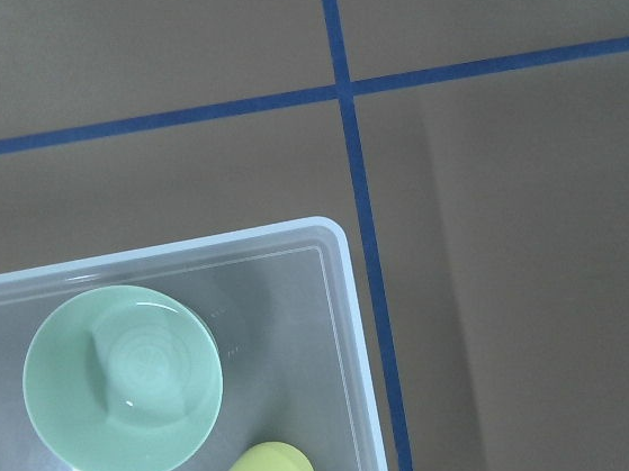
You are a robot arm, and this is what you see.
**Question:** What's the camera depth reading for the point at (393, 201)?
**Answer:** ~35.1 cm

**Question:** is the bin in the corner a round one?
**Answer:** no, the bin has straight sides and a rounded corner.

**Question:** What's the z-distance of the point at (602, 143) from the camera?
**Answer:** ~34.7 cm

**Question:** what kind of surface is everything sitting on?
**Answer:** a grey surface with blue lines

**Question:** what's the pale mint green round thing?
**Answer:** it looks like an empty bowl or cup.

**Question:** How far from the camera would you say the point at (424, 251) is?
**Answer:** ~35.0 cm

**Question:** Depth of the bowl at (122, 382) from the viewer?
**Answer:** ~35.4 cm

